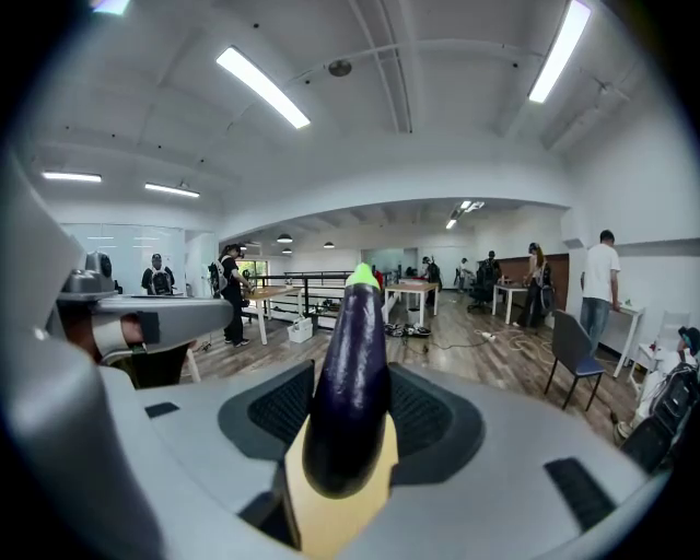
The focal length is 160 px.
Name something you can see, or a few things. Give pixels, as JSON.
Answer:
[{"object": "eggplant", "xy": [351, 383]}]

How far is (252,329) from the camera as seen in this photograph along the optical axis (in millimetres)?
2982

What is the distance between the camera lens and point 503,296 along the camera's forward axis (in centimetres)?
441.8

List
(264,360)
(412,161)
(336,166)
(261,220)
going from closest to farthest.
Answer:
(264,360), (412,161), (336,166), (261,220)

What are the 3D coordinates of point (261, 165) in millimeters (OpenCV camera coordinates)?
(-2303, -2915, 3353)

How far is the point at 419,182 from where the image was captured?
7.716ft

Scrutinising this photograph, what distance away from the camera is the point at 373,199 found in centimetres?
264.0

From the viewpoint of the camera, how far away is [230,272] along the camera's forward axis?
6.944 ft

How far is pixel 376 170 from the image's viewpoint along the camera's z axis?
101.26 inches

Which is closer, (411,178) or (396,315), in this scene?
(411,178)

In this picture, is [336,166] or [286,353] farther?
[336,166]

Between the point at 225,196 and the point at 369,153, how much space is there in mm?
4593

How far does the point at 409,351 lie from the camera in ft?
6.952

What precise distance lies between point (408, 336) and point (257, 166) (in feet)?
16.946

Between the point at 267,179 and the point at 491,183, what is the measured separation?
4671mm

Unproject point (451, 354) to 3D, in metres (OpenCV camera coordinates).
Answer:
(1.323, 1.000, 1.932)

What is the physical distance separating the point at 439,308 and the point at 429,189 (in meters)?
3.306

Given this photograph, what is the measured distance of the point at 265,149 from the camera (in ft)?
9.193
